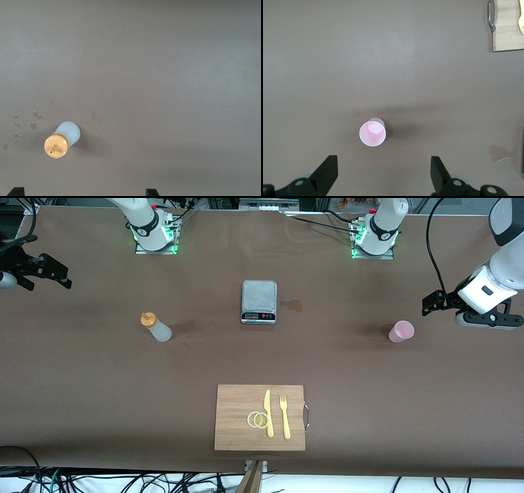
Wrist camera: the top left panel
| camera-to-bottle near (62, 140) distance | 45.7 cm |
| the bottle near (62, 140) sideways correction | left: 7.0 cm |
